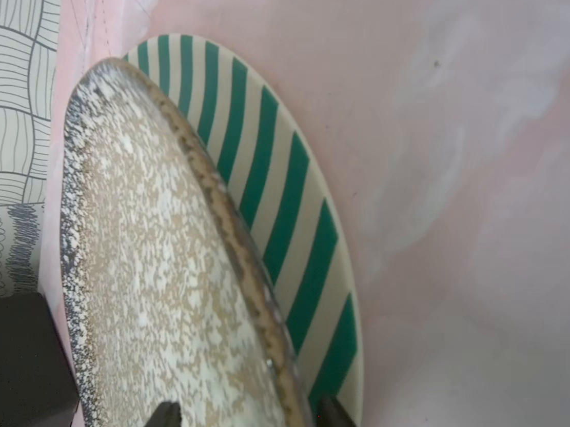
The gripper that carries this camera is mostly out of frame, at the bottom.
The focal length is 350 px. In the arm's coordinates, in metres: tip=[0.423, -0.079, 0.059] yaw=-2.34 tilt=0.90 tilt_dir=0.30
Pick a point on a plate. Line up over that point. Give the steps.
Plate: pixel (325, 318)
Going straight down, the gripper lands at: (309, 383)
Offset right in the picture ≈ 0.003 m
Offset up in the picture ≈ 0.021 m
Picture right, in the arm's axes = (cos(yaw), sin(yaw)) = (cos(-2.34), sin(-2.34)) = (-0.696, -0.718)
Picture up, in the arm's axes = (-sin(yaw), cos(yaw)) = (0.718, -0.696)
Move = offset right × picture right + offset up × picture up = 0.003 × (-0.696, -0.718) + 0.021 × (0.718, -0.696) = (0.013, -0.017) m
Target = tip + move = (0.423, -0.079) + (0.013, -0.017) = (0.436, -0.096) m
Distance to move = √(0.013² + (-0.017)²) = 0.021 m
Already lined up (within 0.02 m)? 0.021 ≥ 0.02, so no
